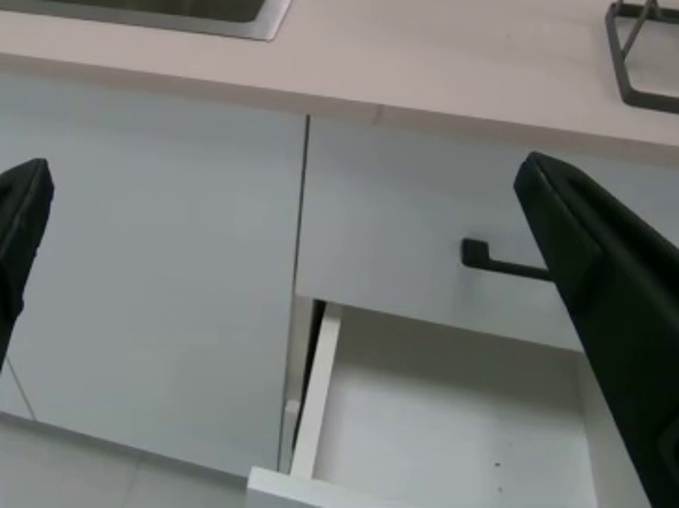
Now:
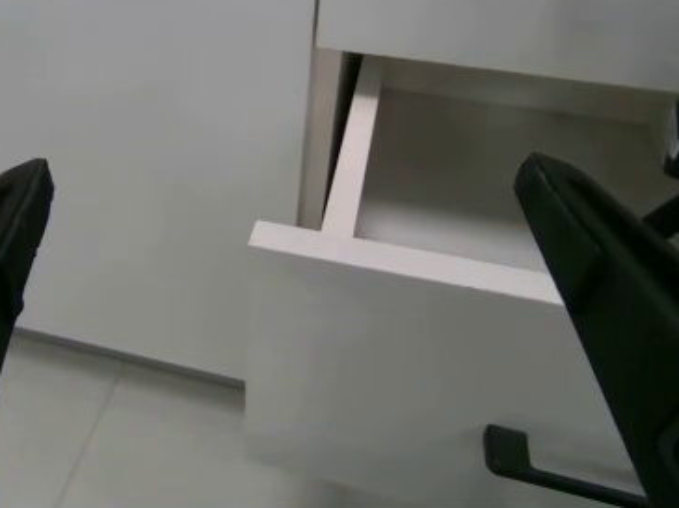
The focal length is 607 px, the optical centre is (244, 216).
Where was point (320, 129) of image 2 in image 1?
[299, 336]
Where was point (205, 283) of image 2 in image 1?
[214, 413]
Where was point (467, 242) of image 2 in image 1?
[409, 400]
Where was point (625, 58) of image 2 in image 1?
[502, 324]
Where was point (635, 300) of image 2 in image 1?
on the gripper
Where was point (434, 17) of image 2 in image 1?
[374, 290]
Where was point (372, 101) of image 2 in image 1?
[335, 327]
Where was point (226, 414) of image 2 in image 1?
[228, 493]
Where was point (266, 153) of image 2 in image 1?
[260, 346]
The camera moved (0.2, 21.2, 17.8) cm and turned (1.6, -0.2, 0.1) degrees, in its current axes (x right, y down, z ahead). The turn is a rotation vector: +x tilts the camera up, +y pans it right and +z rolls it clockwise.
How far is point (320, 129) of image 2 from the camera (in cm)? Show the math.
Match in image 1: (299, 336)
Lens distortion: small
With the camera's turn undone = (299, 336) rotated by (-1.6, 0.2, -0.1) degrees = (302, 354)
Parallax in y = 354 - 129 = 225 px
Pixels from centre = 354 - 216 = 138 px
Depth = (focal length * move down - pixels from centre * move ahead) / parallax = (607 * 21.2 - 138 * 17.8) / 225 = (12868.4 - 2456.4) / 225 = 10412 / 225 = 46.3 cm
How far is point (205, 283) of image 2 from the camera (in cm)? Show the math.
Match in image 1: (214, 413)
Lens distortion: small
With the camera's turn undone = (214, 413) rotated by (-1.6, 0.2, -0.1) degrees = (216, 432)
Parallax in y = 432 - 283 = 149 px
Pixels from centre = 432 - 216 = 216 px
Depth = (focal length * move down - pixels from centre * move ahead) / parallax = (607 * 21.2 - 216 * 17.8) / 149 = (12868.4 - 3844.8) / 149 = 9023.6 / 149 = 60.6 cm
